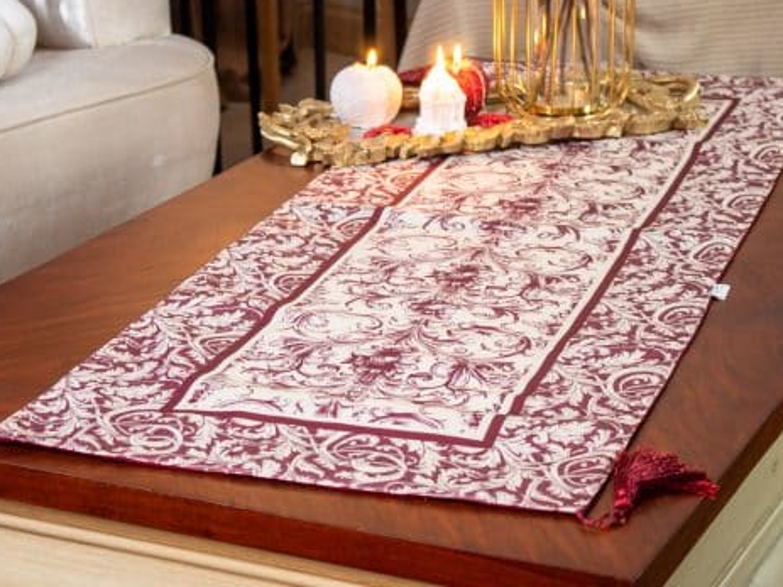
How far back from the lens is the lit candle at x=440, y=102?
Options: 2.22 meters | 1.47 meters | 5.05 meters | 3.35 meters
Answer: 2.22 meters
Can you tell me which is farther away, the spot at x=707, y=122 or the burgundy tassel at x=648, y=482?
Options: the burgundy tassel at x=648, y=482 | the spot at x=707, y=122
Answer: the spot at x=707, y=122
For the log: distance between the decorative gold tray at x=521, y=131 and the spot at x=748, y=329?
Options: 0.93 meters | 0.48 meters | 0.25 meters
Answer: 0.48 meters
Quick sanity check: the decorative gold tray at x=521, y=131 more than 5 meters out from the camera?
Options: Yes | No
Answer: No
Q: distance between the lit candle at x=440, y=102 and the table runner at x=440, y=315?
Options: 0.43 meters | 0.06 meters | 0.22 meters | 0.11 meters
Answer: 0.43 meters
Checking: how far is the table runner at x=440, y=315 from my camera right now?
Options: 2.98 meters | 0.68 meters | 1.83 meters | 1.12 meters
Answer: 1.83 meters
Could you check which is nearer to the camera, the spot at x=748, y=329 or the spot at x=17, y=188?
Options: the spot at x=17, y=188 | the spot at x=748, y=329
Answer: the spot at x=748, y=329
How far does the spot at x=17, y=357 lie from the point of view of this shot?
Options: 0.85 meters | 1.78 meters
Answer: 1.78 meters
